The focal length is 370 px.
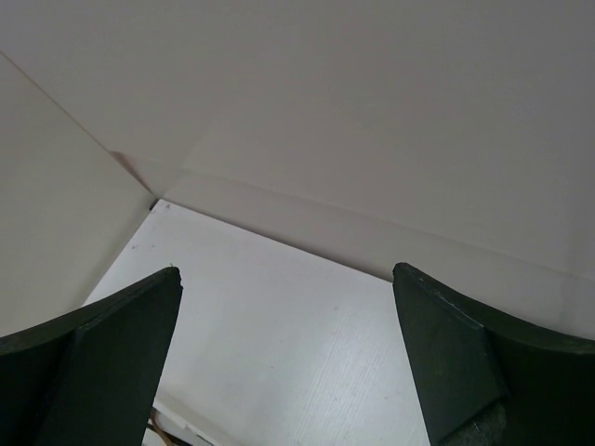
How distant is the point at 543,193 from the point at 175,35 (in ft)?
1.077

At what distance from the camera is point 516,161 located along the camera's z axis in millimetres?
266

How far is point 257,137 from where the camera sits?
0.393 meters

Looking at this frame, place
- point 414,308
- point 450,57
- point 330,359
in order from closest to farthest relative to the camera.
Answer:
point 414,308 < point 450,57 < point 330,359

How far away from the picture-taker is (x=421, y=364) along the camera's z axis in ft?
0.379

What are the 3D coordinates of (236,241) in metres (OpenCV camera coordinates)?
(-0.108, 0.026, 0.633)

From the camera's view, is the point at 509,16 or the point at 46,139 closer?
the point at 509,16

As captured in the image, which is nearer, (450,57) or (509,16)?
(509,16)

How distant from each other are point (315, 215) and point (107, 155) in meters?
0.403

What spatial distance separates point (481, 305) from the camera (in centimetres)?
9.7

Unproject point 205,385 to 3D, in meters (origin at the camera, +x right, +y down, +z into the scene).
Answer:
(-0.133, 0.227, 0.519)

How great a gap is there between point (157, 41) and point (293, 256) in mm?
356

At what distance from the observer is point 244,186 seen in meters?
0.512

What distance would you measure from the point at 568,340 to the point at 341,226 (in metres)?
0.411

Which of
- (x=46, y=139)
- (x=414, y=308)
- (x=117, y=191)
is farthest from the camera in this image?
(x=117, y=191)

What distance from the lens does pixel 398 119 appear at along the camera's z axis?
0.932 feet

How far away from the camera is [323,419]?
0.455m

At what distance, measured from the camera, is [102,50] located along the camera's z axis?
0.380 m

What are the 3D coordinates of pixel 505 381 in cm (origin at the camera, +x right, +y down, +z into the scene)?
(3.9, 2.9, 6.8)

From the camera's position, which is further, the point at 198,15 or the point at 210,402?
the point at 210,402

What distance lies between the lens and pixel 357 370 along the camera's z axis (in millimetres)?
472

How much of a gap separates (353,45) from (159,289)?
8.12 inches

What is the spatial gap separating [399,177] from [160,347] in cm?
27.2
